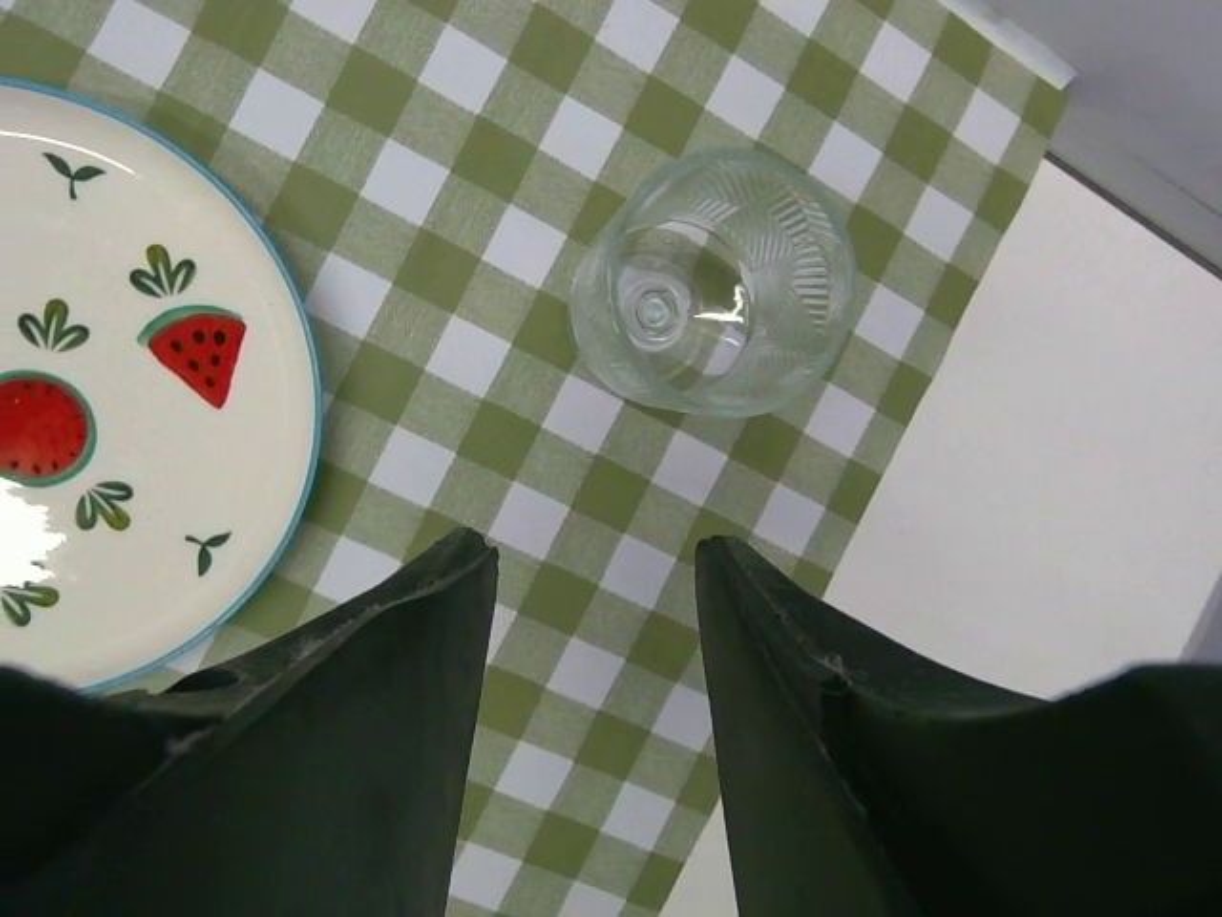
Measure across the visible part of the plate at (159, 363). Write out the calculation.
Real size ≈ 18.1 cm
Edges: (160, 138), (160, 663)
Apparent size = 663 − 138 = 525 px
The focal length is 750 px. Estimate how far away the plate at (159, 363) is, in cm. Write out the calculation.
Depth = focal length × real size ÷ apparent size = 750 × 18.1 ÷ 525 = 25.9 cm
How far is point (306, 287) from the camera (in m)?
0.275
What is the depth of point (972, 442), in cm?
33.3
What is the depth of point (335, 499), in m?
0.284
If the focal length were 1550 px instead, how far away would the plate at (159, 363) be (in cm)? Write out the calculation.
Depth = focal length × real size ÷ apparent size = 1550 × 18.1 ÷ 525 = 53.4 cm
